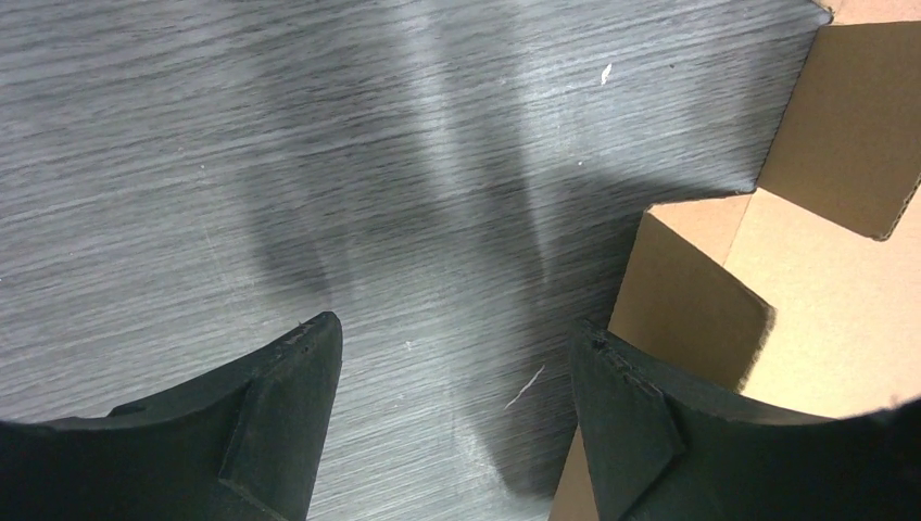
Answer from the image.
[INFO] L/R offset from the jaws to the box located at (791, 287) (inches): right 5.8
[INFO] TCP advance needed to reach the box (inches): 1.6
